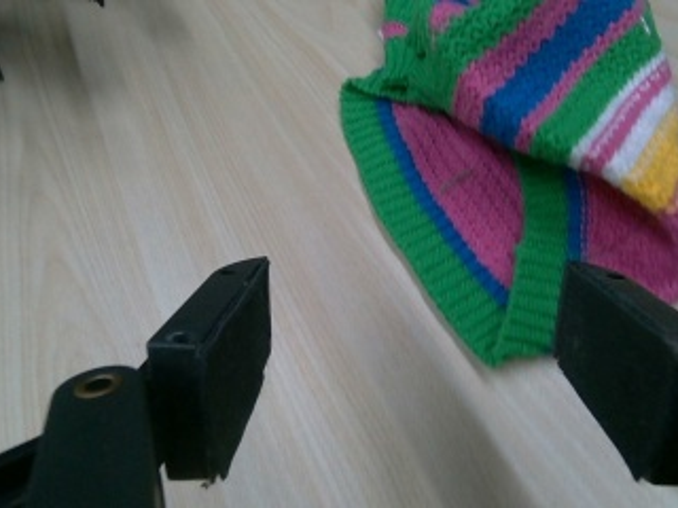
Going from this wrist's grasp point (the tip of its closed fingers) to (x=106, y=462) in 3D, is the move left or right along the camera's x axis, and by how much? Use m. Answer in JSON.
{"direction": "left", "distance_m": 0.042}

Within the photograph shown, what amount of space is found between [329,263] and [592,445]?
10.7cm

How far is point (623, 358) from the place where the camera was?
0.237ft

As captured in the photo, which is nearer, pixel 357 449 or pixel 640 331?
pixel 640 331

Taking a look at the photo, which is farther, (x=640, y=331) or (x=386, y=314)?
(x=386, y=314)

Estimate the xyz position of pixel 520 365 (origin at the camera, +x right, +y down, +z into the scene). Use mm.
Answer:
(60, 37, 148)

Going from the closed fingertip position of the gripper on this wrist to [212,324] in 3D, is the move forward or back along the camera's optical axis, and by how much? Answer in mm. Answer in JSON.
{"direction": "back", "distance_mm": 39}

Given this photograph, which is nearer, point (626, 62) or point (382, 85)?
point (626, 62)

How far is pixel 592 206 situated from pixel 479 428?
0.088 metres

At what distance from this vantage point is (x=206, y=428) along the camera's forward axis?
68 mm

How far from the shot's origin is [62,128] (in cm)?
25.3

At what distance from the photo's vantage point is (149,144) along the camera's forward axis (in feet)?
0.767

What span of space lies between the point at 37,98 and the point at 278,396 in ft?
0.758

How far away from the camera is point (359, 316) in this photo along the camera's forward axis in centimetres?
16.8

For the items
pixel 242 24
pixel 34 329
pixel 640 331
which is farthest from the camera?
pixel 242 24

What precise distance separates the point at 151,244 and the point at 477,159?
14.3 cm

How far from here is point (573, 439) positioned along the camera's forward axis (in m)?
0.135

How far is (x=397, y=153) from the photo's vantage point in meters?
0.196

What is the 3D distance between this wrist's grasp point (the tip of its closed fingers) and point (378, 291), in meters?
0.060

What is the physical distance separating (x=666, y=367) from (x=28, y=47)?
0.365m

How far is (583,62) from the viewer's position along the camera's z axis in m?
0.154

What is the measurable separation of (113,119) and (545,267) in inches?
8.82

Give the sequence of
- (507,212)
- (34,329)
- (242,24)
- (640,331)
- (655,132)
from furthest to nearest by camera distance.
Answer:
(242,24), (34,329), (507,212), (655,132), (640,331)

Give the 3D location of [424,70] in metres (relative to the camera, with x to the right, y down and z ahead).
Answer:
(0.035, -0.075, 0.185)

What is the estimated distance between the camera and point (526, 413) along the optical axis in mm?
141

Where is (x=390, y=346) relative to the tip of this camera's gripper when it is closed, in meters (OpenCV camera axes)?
(0.002, 0.026, 0.049)

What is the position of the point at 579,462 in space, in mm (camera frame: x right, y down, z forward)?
(72, 62, 132)
